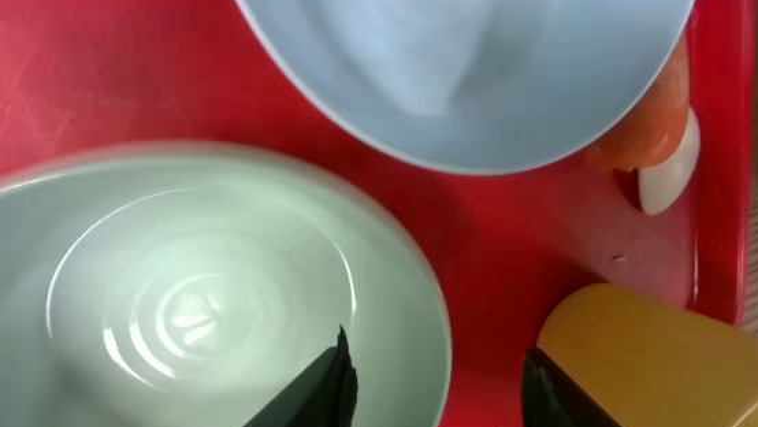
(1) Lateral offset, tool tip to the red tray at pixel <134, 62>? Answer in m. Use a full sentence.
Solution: Centering the tool tip on the red tray at pixel <134, 62> calls for a sideways translation of 0.081 m left.
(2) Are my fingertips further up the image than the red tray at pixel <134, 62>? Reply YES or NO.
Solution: NO.
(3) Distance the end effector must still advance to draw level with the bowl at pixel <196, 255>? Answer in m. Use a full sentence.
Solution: In the pointing direction, the distance still to close between the jaws and the bowl at pixel <196, 255> is 0.043 m.
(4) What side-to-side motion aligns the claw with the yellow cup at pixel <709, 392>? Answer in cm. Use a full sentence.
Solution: The lateral move that lines the hand up with the yellow cup at pixel <709, 392> is 7.4 cm right.
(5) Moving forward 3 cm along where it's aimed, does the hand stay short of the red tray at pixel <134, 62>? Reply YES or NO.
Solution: YES
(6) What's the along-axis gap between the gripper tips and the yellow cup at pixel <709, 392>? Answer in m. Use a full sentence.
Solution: The axial distance from the jaws to the yellow cup at pixel <709, 392> is 0.014 m.
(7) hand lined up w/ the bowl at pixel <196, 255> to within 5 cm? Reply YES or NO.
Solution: NO
